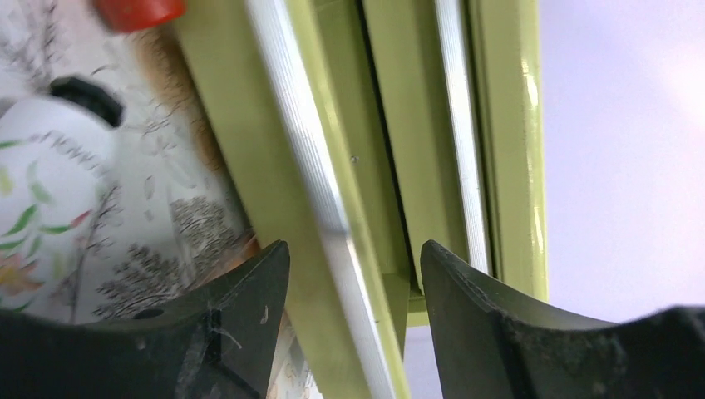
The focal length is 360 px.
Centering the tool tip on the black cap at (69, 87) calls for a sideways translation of 8 cm left.
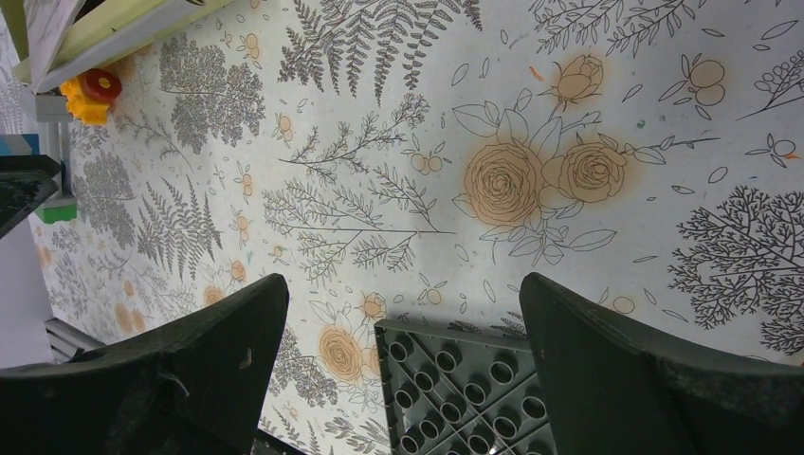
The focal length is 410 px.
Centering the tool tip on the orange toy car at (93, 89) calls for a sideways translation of 28 cm left.
